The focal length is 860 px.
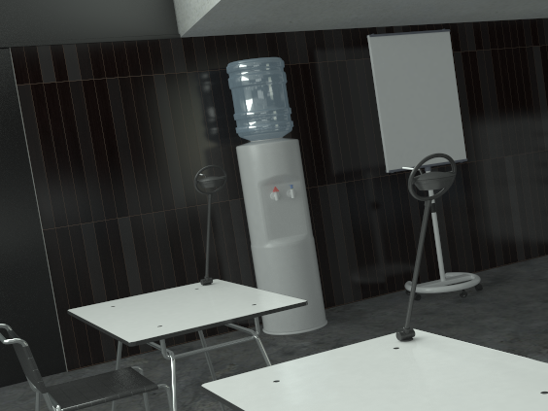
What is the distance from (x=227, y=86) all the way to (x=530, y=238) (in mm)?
2930

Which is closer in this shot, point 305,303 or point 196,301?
point 305,303

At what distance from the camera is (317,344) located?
5.24 metres

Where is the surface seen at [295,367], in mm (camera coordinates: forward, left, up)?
(2386, -61, -447)

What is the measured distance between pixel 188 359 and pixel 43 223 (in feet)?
3.92

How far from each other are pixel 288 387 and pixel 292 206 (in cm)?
337

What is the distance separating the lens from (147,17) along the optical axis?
18.3 ft

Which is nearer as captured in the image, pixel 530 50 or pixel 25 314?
pixel 25 314

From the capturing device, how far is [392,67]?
5.95 meters

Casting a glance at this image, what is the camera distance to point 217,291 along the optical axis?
12.3 ft

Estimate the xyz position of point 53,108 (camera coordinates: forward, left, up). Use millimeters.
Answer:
(5313, 1327, 589)

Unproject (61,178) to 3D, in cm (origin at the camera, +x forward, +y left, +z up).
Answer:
(534, 128, 17)

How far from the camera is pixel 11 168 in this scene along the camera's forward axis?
5.22 meters

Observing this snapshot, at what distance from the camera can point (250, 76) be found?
5429 mm

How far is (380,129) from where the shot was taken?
6.36 metres

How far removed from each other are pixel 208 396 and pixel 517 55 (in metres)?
4.07

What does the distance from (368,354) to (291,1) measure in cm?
335

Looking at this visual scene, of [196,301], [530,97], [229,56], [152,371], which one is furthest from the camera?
[530,97]

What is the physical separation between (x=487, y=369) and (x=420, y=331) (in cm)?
47

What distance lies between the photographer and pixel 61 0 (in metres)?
5.34

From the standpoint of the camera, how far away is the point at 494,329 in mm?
5003

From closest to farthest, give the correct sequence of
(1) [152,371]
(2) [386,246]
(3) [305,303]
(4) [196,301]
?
(3) [305,303]
(4) [196,301]
(1) [152,371]
(2) [386,246]

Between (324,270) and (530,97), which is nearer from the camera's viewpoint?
(324,270)
